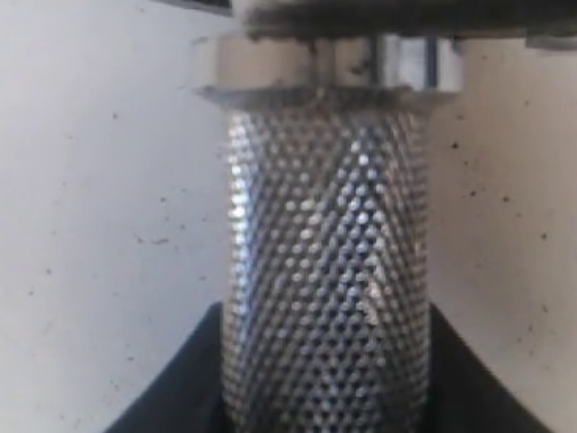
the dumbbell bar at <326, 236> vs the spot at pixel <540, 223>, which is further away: The spot at pixel <540, 223>
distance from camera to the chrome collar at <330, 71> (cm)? ~7.8 cm
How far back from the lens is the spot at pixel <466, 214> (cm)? ~13.7 cm
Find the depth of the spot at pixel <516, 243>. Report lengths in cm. ~13.7 cm
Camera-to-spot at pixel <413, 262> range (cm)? ~8.6 cm
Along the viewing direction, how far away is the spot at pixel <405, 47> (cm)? ~7.8 cm
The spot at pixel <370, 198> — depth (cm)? ~8.2 cm
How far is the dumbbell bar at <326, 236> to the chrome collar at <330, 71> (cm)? ~1.7 cm
